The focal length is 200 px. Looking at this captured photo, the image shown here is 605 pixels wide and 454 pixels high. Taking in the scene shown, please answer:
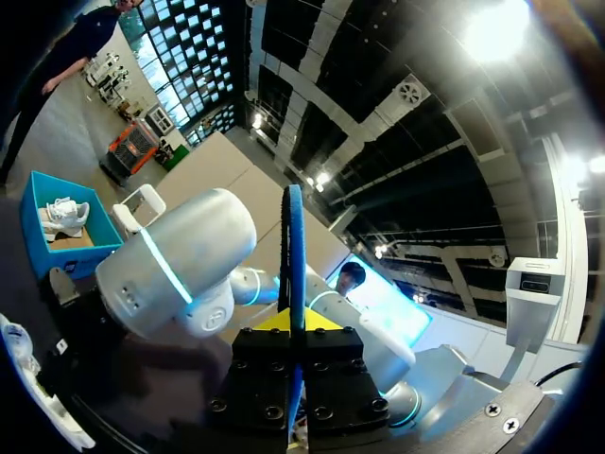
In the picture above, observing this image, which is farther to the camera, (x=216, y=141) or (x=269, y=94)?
(x=269, y=94)

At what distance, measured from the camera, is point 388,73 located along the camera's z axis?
3.23m

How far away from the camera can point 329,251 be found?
2096 mm

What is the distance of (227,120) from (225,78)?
2.39 meters

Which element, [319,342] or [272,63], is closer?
[319,342]

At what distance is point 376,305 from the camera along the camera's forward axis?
1.61 meters

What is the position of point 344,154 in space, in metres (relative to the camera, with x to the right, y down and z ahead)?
(1.494, -2.629, 6.359)

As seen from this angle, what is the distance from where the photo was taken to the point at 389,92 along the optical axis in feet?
11.94

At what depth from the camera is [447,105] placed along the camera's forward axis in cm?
284.0

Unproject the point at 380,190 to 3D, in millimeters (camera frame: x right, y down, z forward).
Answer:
(2822, -1457, 6589)

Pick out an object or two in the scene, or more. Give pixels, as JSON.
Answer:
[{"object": "insole", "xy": [293, 235]}]

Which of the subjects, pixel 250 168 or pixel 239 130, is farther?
pixel 239 130

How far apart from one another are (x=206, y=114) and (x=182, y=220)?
32.444ft

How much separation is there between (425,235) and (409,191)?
183.5 centimetres

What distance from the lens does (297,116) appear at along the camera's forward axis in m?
6.53

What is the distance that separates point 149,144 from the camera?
2.40 m

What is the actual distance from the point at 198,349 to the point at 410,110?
543.4 centimetres

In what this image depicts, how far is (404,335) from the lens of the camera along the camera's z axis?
4.517ft
